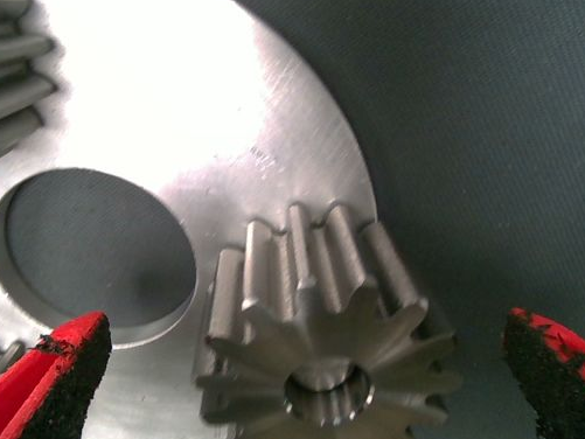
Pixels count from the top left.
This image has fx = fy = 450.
The larger gear at <324, 341> lies at roughly 8.1 cm from the camera.
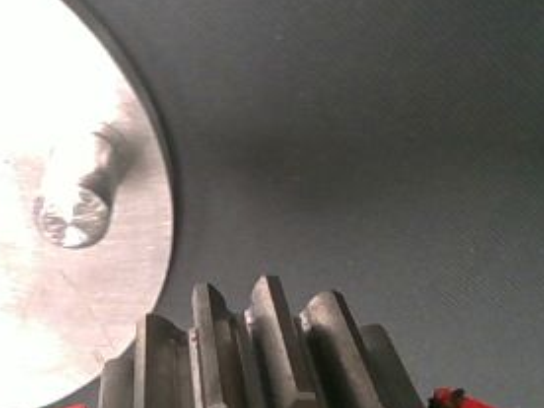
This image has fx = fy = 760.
Pixel <176, 10> lies at roughly 14.8 cm from the camera.
